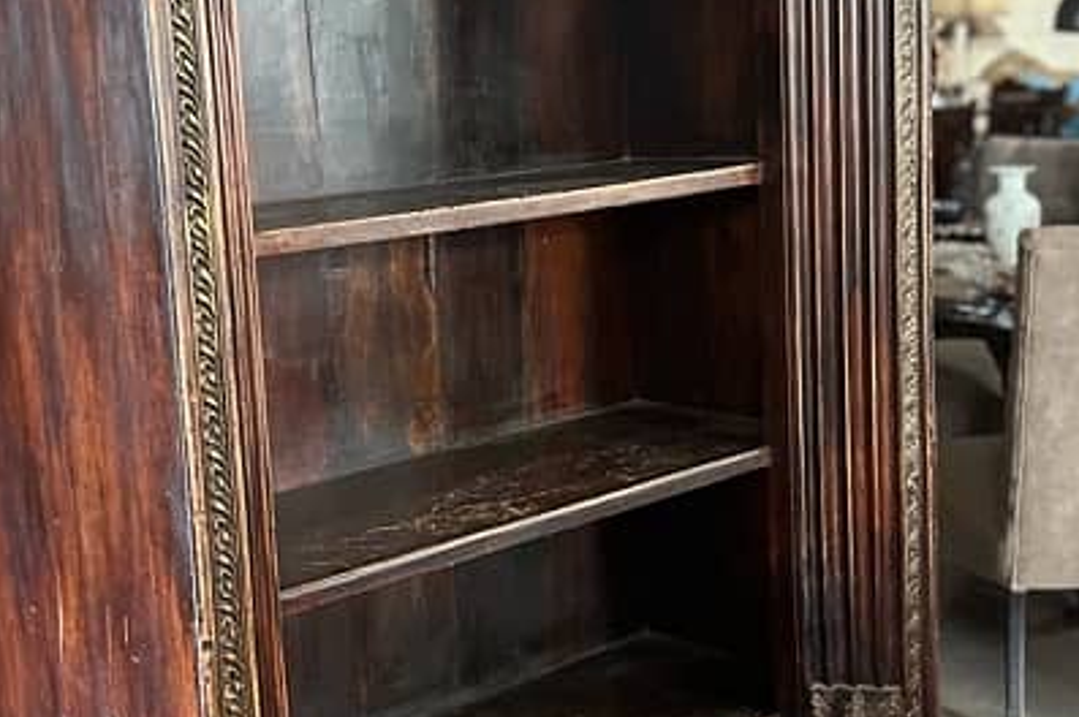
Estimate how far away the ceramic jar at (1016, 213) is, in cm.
401.2
